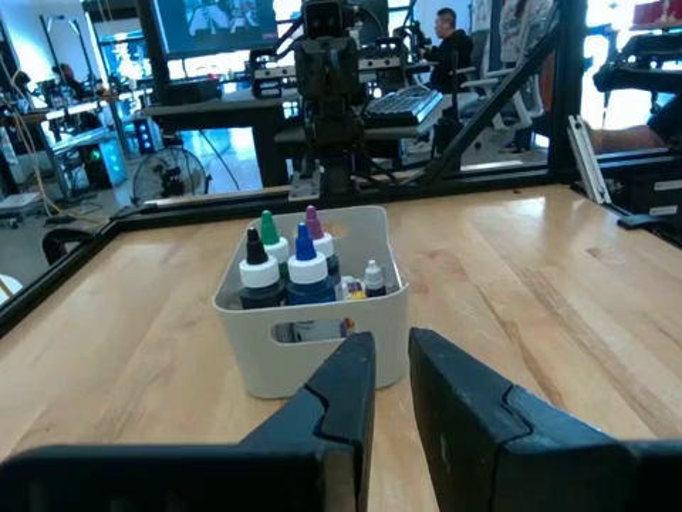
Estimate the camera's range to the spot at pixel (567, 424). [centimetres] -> Around 6.2 centimetres.
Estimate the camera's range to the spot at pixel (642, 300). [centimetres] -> Around 40.9 centimetres.
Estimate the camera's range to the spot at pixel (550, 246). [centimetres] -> Around 53.4 centimetres.
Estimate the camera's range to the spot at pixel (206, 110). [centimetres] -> Around 117.9 centimetres.
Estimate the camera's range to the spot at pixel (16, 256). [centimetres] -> Around 294.5 centimetres.
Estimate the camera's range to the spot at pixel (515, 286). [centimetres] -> Around 45.7 centimetres.
